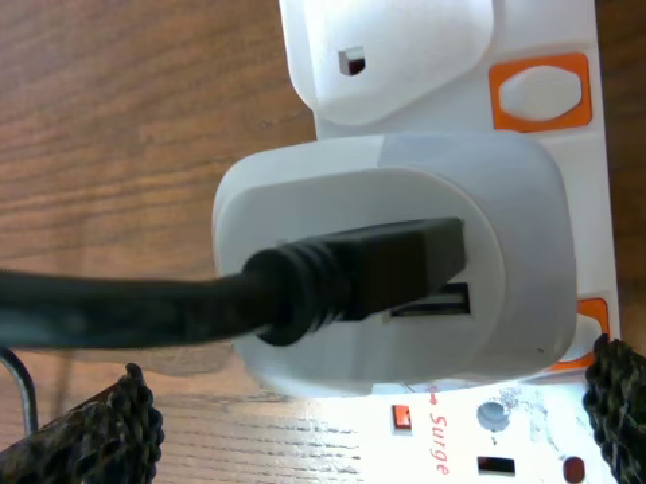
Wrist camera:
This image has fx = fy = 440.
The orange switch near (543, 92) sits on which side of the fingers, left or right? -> Right.
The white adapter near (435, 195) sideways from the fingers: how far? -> Right by 0.5 in.
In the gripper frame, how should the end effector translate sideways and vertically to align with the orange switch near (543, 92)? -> Right by 1.5 in, up by 2.4 in.
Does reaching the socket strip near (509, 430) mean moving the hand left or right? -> Right.
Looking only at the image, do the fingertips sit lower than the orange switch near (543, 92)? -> Yes.
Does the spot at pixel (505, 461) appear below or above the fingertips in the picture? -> Below.
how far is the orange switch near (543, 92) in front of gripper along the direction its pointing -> Roughly 1.0 in.
